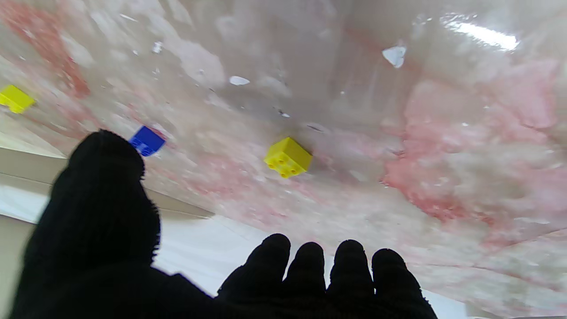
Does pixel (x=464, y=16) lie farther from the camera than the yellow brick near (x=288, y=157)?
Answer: No
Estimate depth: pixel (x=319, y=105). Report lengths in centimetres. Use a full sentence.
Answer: Pixel (x=319, y=105) lies at roughly 18.6 centimetres from the camera.
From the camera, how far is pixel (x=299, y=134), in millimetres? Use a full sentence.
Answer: The range from the camera to pixel (x=299, y=134) is 219 millimetres.
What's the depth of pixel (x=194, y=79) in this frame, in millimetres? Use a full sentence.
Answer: Pixel (x=194, y=79) has a depth from the camera of 206 millimetres.
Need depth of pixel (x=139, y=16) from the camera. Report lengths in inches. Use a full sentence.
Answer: Pixel (x=139, y=16) sits 6.8 inches from the camera.
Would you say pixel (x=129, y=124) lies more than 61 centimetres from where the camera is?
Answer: No
